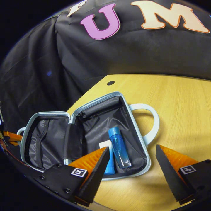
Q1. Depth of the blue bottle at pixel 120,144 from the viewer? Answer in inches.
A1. I'd estimate 8.8 in.

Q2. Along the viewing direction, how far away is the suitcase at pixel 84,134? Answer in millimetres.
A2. Roughly 331 mm from the viewpoint.

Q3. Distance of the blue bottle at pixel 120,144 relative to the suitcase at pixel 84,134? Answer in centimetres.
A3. The distance is about 15.8 cm.

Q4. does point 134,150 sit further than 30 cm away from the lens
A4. no

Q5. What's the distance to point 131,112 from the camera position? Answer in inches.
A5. 10.3 in or so.

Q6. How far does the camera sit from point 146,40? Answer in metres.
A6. 0.358 m or so.

